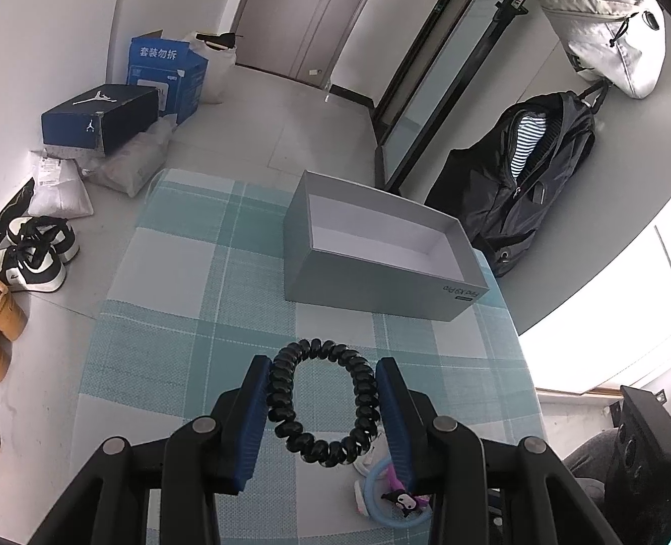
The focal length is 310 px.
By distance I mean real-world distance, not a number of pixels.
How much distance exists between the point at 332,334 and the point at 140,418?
15.7 centimetres

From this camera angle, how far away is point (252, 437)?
7.6 cm

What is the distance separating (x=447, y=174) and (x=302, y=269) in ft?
1.801

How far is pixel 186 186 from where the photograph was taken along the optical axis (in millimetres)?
277

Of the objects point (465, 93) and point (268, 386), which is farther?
point (465, 93)

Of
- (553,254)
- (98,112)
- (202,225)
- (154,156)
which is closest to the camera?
(202,225)

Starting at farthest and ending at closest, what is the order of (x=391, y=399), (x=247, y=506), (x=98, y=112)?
(x=98, y=112) > (x=247, y=506) > (x=391, y=399)

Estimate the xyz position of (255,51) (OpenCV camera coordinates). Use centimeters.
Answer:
(-57.0, -166.7, 184.0)

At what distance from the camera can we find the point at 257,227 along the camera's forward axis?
0.283 meters

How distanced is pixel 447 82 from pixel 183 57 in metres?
0.971

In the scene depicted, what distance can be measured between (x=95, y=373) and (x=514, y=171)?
1.998 ft

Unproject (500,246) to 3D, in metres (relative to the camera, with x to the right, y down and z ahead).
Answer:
(0.300, -0.051, 0.507)

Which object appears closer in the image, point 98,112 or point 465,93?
point 98,112

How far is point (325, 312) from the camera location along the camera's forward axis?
0.837 feet

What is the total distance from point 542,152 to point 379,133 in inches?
59.05

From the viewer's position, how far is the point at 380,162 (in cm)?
144.5

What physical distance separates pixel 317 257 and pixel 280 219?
0.362 ft

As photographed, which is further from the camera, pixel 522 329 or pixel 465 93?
pixel 465 93

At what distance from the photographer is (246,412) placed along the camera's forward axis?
3.04 inches

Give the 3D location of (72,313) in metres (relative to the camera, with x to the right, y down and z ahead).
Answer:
(-0.580, 0.080, 0.501)

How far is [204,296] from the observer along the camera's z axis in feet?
0.711

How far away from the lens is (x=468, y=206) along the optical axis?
52.9 cm

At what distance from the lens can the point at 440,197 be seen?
63.1 centimetres
